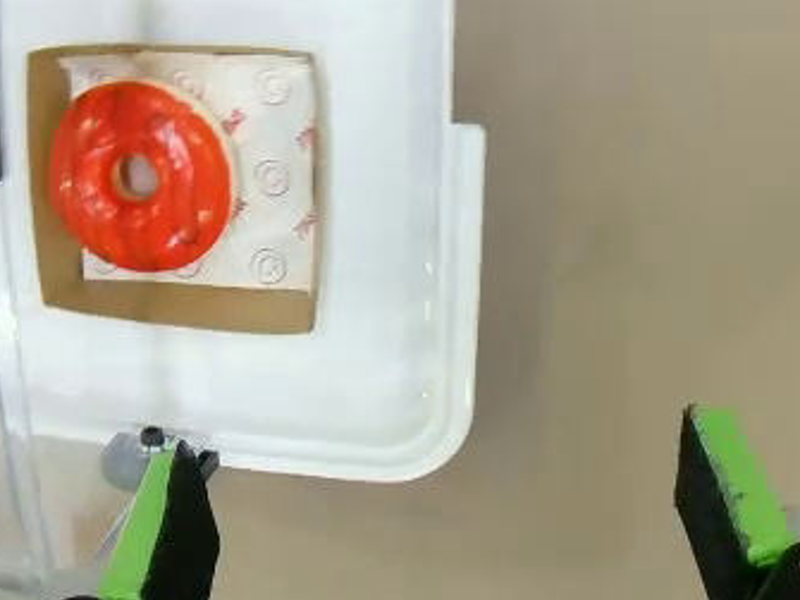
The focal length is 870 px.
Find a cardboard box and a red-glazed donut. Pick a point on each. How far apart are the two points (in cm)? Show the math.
Cardboard box: at (208, 307), depth ≈ 41.6 cm
Red-glazed donut: at (161, 228), depth ≈ 39.4 cm
Offset across the image ≈ 4.3 cm
Depth offset = 41.6 - 39.4 = 2.2 cm
Total distance = √(offset across the image² + depth offset²) = √(4.3² + 2.2²) = 4.8 cm
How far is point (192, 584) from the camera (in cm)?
12.3
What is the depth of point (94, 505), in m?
0.464
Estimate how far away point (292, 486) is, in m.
0.457
